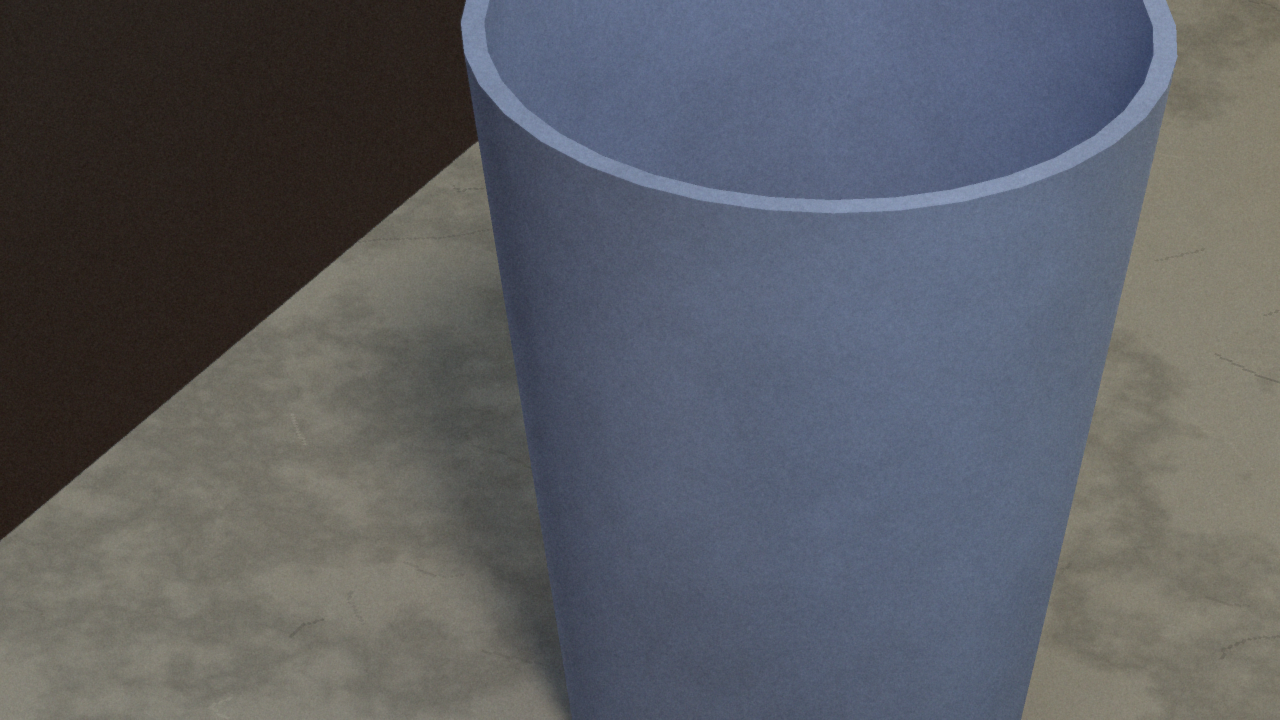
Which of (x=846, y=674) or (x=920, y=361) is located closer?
(x=920, y=361)

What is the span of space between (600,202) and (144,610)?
13.7 cm

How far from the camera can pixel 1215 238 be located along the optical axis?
713mm

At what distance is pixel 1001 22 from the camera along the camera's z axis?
58.3cm

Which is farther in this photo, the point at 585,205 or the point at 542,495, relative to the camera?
the point at 542,495

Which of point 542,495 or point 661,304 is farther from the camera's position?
point 542,495

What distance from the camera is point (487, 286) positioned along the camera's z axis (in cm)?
69.9

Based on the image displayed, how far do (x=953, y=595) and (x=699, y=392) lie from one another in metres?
0.05

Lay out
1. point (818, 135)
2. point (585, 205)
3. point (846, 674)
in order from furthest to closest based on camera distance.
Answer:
point (818, 135) → point (846, 674) → point (585, 205)

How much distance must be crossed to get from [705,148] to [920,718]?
8.7cm

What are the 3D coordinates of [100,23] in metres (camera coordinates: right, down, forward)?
(-0.133, -0.083, 1.052)

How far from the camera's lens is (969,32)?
0.59 m

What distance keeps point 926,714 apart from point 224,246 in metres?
0.59

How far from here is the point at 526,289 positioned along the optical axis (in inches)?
21.53

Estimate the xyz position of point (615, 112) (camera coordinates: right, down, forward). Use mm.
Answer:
(-3, -34, 589)

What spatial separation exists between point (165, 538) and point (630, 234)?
145 millimetres

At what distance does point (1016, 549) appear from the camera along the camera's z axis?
1.844 feet

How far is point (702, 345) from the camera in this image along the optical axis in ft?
1.73

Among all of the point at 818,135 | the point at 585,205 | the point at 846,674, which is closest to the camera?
the point at 585,205

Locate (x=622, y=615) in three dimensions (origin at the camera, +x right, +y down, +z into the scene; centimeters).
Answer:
(-0.2, 3.4, 56.8)

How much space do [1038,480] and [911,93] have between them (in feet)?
0.22

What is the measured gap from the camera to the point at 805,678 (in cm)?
56.2

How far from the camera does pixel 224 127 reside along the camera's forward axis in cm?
111.7
